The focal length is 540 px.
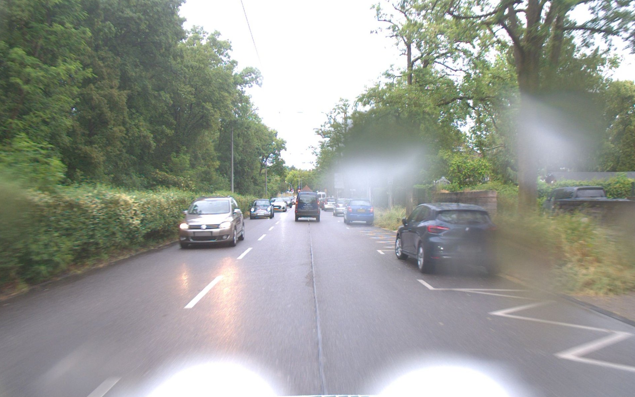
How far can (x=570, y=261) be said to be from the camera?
9.67 meters

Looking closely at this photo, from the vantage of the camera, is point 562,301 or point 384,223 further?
point 384,223

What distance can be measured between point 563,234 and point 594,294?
1608 millimetres

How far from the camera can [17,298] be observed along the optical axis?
904cm

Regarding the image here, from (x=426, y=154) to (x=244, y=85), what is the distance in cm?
2804

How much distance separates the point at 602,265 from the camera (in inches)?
371

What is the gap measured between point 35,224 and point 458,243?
7986 mm

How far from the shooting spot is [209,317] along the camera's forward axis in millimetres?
6945

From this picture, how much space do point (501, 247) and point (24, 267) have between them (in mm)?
9053

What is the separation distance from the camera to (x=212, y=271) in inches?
442

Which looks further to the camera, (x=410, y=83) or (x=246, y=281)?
(x=410, y=83)

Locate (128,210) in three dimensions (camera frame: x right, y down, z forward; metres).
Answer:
(-5.04, 0.30, 14.42)

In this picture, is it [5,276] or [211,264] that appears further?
[211,264]

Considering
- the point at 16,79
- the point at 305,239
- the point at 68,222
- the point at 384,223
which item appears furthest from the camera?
the point at 384,223

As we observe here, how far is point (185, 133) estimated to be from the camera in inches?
2014

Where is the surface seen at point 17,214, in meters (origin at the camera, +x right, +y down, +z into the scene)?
(-4.94, 0.25, 8.90)

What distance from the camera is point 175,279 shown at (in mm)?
10271

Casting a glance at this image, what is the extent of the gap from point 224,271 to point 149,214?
5988mm

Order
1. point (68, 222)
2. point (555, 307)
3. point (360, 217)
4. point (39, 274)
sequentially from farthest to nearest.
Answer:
1. point (360, 217)
2. point (68, 222)
3. point (39, 274)
4. point (555, 307)

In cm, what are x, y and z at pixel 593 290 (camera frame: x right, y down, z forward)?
(455, 145, 883)

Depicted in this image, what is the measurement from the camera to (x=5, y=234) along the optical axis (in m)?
8.55

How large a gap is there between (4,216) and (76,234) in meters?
2.77

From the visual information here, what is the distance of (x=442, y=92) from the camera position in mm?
24605
